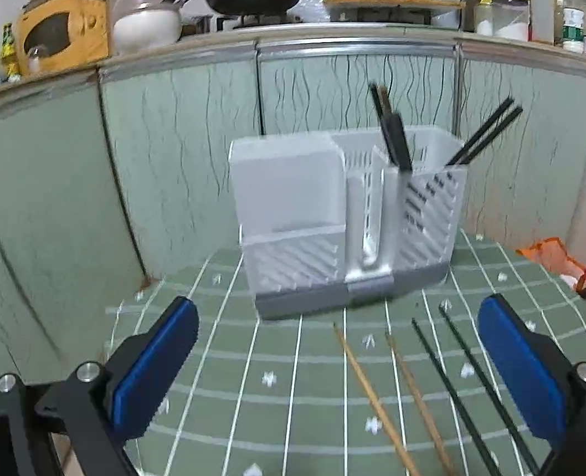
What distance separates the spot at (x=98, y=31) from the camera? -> 825 millimeters, roughly.
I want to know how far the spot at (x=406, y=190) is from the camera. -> About 317 millimeters from the camera.
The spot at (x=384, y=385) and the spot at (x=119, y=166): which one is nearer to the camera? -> Should be the spot at (x=384, y=385).
